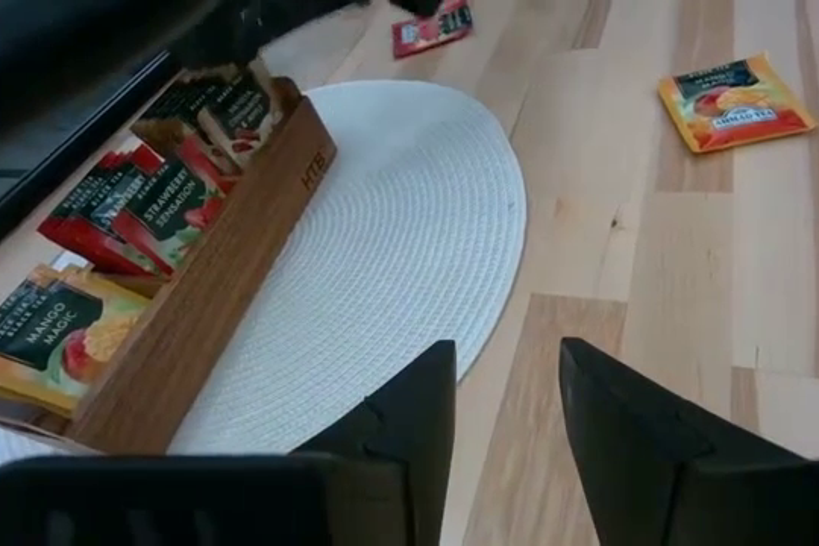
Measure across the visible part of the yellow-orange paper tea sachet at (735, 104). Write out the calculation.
Actual size ≈ 6.8 cm
Edge pixels: (673, 120), (790, 91)
Size in the image = √((790 - 673)² + (120 - 91)²) = 121 px
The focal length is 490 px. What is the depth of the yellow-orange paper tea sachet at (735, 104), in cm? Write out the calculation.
Distance = focal length · actual size / size in the image = 490 · 6.8 / 121 = 27.5 cm
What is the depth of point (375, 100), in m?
0.41
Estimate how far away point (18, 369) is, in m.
0.23
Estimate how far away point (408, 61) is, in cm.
43.6
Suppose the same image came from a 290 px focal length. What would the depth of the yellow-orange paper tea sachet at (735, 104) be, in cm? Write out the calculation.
Distance = focal length · actual size / size in the image = 290 · 6.8 / 121 = 16.3 cm
